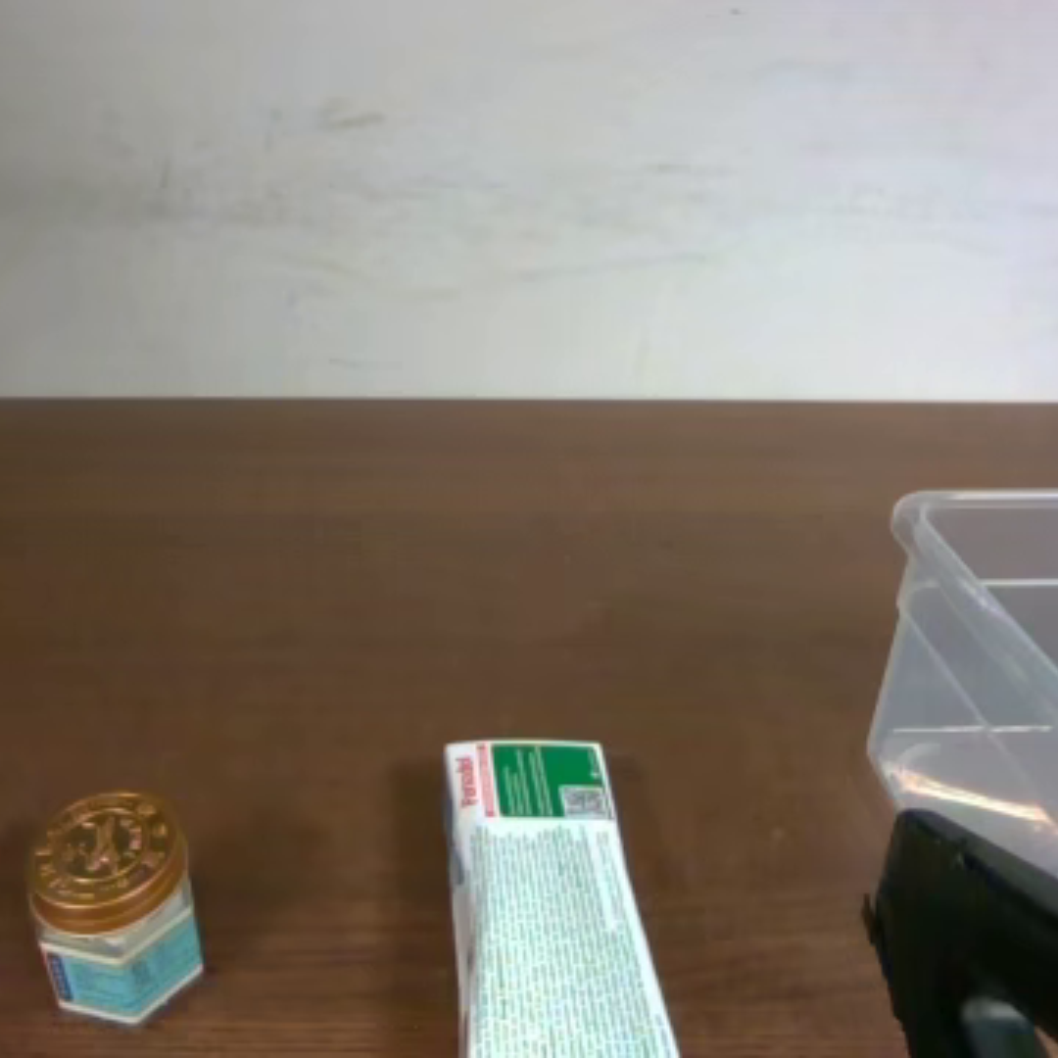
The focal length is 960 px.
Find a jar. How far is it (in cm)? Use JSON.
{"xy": [113, 900], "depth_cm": 23.7}
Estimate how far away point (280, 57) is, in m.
0.531
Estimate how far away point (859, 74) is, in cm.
53.3
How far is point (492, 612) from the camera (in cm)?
42.6
